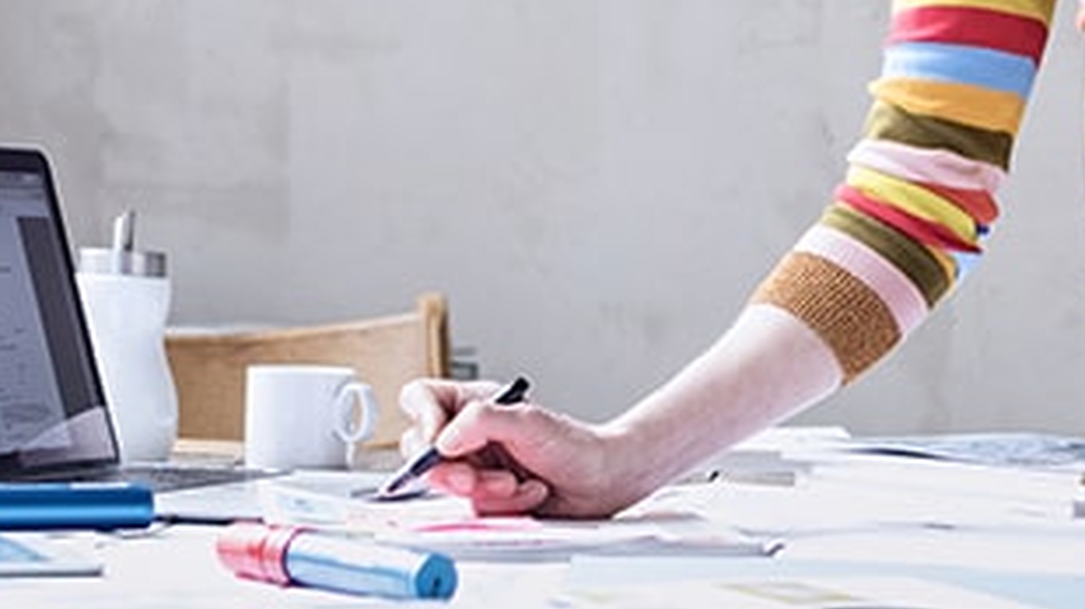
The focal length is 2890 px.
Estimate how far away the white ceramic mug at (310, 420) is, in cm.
194.5
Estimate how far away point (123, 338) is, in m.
2.00
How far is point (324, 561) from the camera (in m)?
1.27
